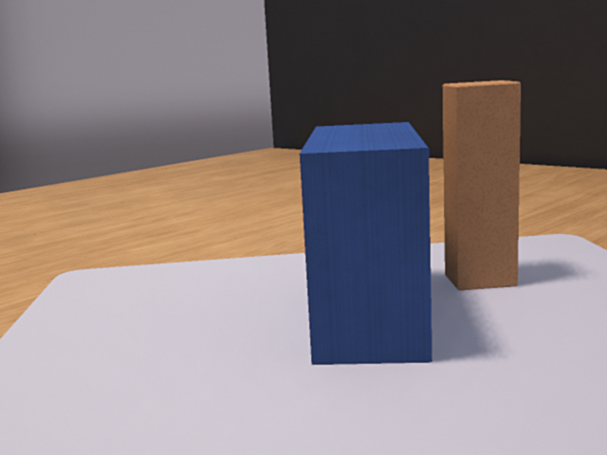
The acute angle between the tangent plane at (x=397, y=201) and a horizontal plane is 90°.
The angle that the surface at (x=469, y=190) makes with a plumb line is 0°.
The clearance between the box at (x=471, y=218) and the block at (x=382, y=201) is 2.0 cm.
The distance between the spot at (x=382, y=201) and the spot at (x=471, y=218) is 11.3 cm.
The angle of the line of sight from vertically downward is 77°.
